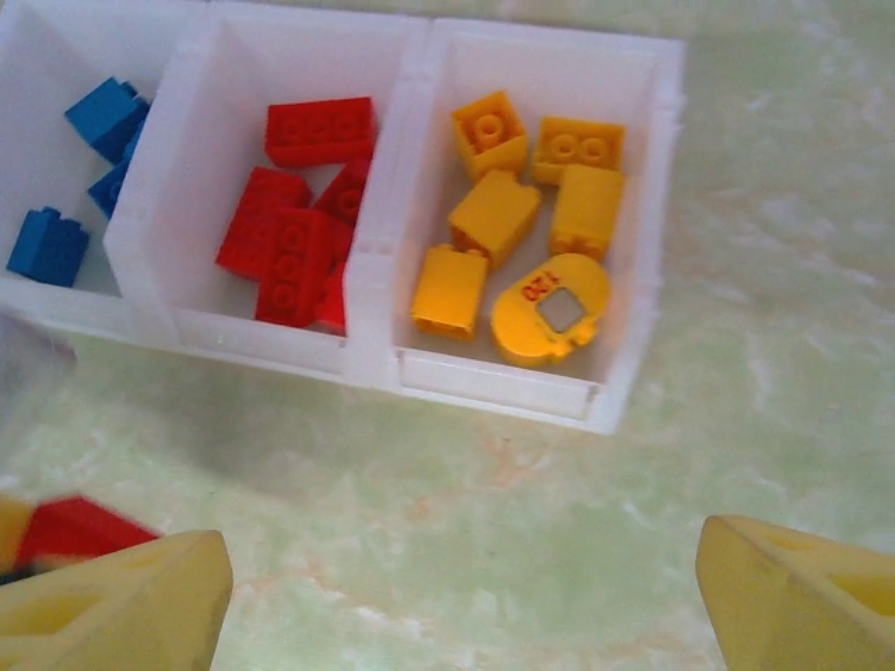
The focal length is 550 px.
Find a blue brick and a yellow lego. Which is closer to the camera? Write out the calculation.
Blue brick: at (104, 192), depth ≈ 32.9 cm
Yellow lego: at (546, 318), depth ≈ 27.0 cm
Compare the depths: 27.0 < 32.9
Closer to the camera: yellow lego
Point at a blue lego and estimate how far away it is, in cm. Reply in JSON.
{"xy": [51, 245], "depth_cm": 32.0}
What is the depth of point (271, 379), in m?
0.313
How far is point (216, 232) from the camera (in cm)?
30.7
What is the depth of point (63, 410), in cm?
32.2
